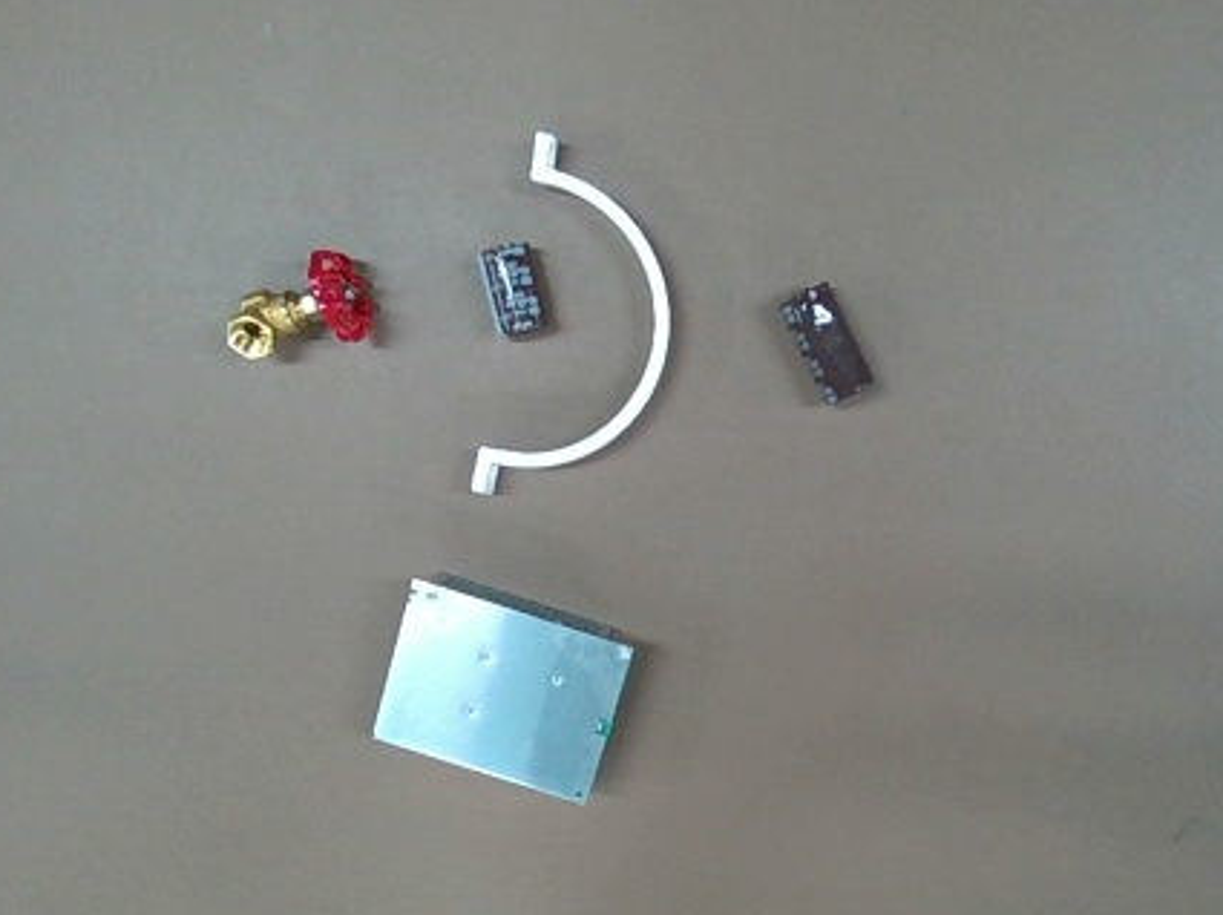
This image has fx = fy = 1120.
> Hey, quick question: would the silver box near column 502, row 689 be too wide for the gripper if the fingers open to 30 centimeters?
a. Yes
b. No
b
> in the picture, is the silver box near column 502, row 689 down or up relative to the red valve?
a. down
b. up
a
